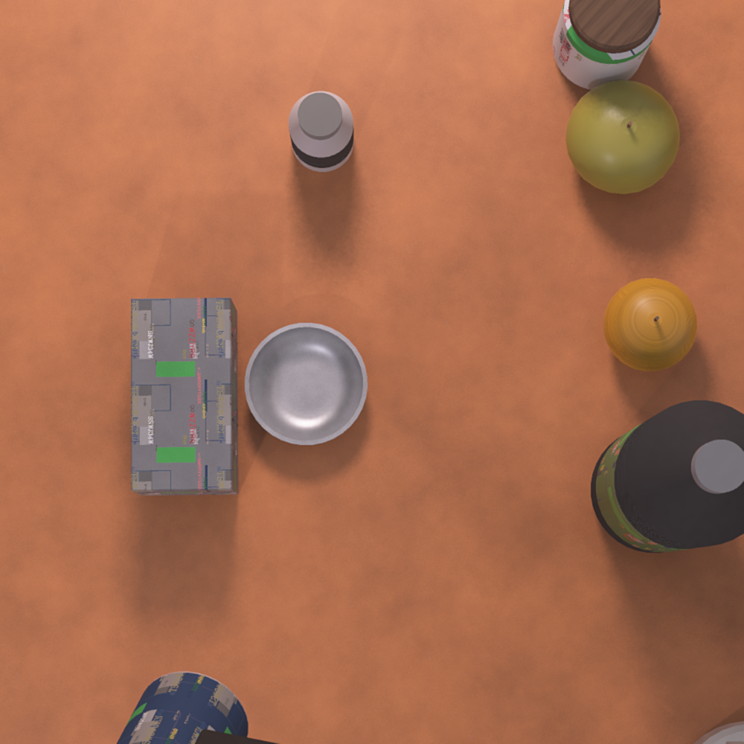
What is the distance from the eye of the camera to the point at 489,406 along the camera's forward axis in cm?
158.6

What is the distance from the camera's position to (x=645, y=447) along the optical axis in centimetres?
133.8

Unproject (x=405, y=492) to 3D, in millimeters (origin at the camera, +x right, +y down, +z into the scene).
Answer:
(23, 84, 1580)

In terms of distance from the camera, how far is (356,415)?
156.2cm

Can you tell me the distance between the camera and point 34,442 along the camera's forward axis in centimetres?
158.3

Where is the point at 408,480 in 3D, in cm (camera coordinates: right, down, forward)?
(2.5, 7.6, 158.1)

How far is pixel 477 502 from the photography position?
157.9cm

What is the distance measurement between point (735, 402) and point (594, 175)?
0.629 feet

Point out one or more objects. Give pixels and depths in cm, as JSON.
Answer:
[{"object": "box", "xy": [184, 396], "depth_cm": 151.0}]

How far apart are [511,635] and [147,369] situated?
31.5 cm

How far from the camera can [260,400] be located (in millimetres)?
1575

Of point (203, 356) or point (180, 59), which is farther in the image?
point (180, 59)

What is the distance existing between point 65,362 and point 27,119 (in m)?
0.177

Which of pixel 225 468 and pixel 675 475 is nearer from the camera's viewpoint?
pixel 675 475

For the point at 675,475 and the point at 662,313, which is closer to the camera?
the point at 675,475

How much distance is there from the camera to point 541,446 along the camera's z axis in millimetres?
1583

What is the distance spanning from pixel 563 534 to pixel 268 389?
0.230 meters

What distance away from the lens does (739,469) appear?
1.270 meters
